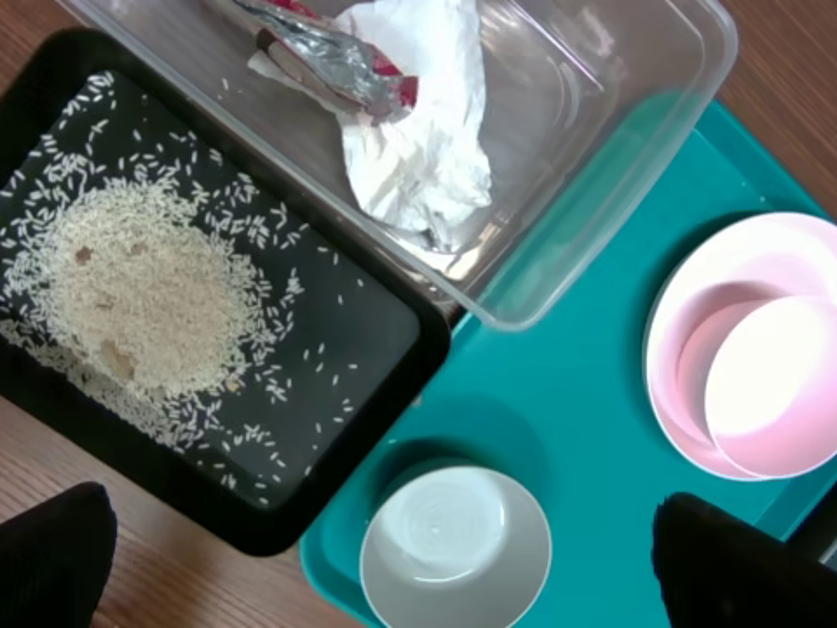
approach-axis distance from the fingertips to the matte black tray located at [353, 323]: 25.2 cm
lateral move to align with the matte black tray: 2.2 cm left
